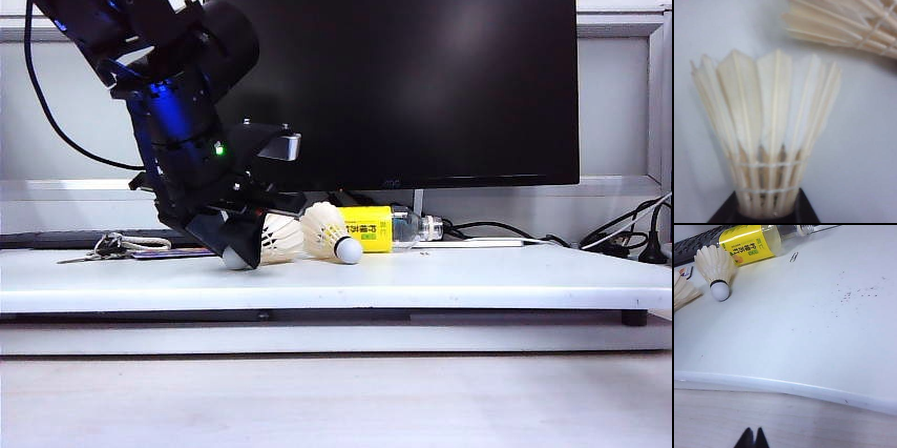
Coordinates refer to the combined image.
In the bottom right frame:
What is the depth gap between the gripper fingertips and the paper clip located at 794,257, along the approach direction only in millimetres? 332 mm
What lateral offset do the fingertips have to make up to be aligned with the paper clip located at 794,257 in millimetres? right 24 mm
